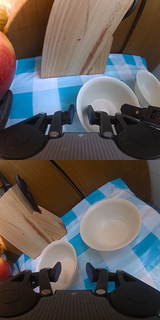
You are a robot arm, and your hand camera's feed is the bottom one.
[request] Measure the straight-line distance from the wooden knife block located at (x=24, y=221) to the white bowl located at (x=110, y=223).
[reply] 19.3 cm.
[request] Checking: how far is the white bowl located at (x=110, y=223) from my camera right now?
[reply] 19.0 cm.
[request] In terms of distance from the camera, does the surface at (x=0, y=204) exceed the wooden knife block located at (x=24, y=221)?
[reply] No.
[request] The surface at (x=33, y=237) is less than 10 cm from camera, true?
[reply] No.
